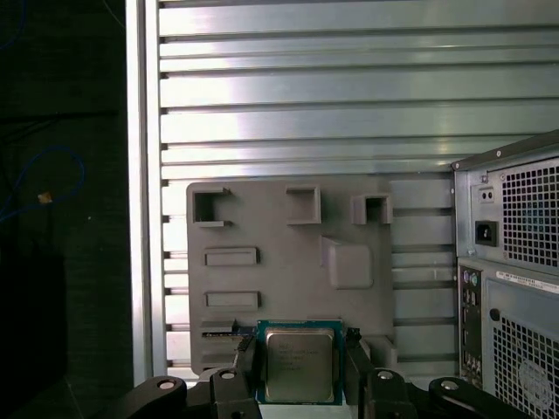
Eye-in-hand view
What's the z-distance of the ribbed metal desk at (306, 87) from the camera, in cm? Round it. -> 38 cm
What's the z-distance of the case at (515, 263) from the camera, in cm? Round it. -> 29 cm
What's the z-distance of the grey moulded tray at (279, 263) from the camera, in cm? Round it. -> 37 cm
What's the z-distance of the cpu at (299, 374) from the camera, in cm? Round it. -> 14 cm
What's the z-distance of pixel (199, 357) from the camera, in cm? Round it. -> 37 cm
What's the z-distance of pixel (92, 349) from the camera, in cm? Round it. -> 123 cm
